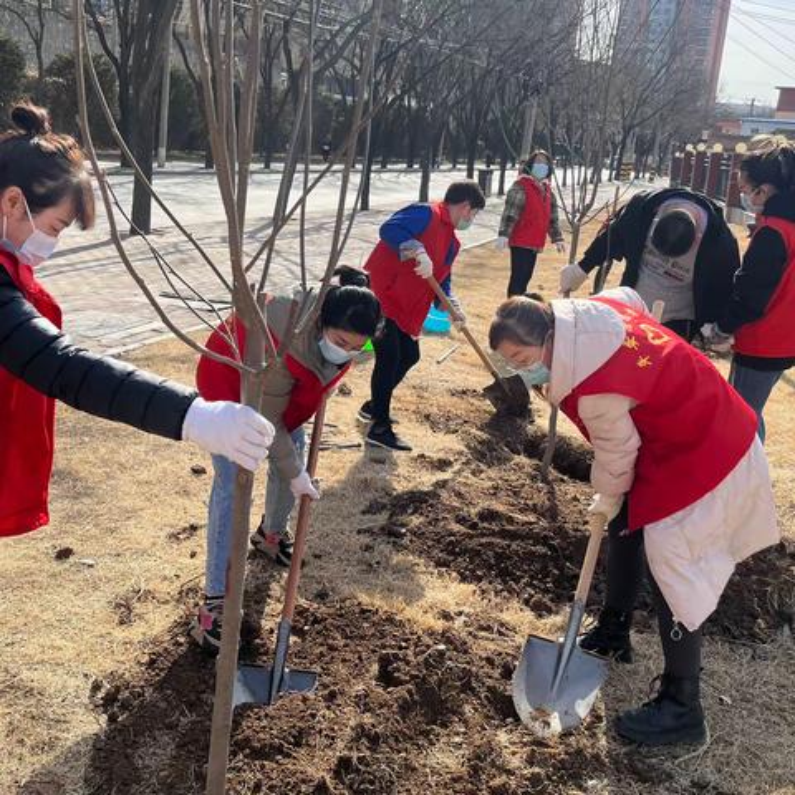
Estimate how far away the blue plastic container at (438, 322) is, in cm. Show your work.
Edges: (423, 324), (451, 324)
Actual size ~ 24.3 cm
Size in pixels = 451 - 423 = 28 px
Focal length ~ 890 px
Distance = focal length * actual size / size in pixels = 890 * 24.3 / 28 = 772.4 cm
